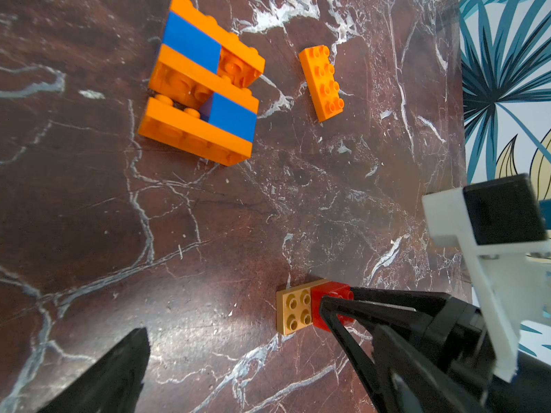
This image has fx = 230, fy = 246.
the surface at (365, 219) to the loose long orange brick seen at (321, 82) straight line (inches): 6.2
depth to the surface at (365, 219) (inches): 11.5
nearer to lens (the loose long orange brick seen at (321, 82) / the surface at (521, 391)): surface at (521, 391)
